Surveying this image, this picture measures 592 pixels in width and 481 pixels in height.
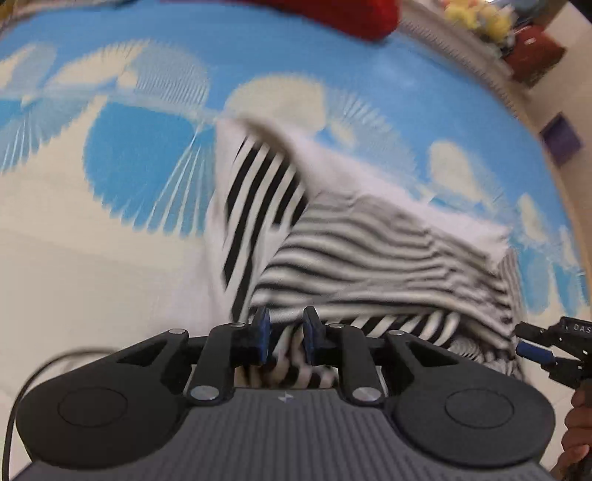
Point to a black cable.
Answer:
(33, 377)

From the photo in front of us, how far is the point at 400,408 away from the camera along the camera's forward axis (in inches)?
2.03

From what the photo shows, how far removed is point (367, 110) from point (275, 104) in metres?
0.142

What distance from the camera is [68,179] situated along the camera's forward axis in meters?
0.186

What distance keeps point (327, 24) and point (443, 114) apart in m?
0.326

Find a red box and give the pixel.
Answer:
(525, 51)

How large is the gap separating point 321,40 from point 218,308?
1.696 feet

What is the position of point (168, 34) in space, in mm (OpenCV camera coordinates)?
(-195, -343, 311)

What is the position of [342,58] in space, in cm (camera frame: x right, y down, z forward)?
(9.7, -34.3, 40.6)

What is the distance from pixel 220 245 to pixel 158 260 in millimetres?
50

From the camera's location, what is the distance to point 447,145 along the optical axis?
0.386m

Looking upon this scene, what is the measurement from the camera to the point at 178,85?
26.7 cm

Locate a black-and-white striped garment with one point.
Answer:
(355, 252)

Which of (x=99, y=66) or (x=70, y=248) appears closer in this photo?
(x=70, y=248)

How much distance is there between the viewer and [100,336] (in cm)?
15.4

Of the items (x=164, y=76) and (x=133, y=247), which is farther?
(x=164, y=76)

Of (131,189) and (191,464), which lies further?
(131,189)

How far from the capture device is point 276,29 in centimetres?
39.5

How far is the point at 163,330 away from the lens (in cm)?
17.0

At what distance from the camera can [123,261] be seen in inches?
7.09
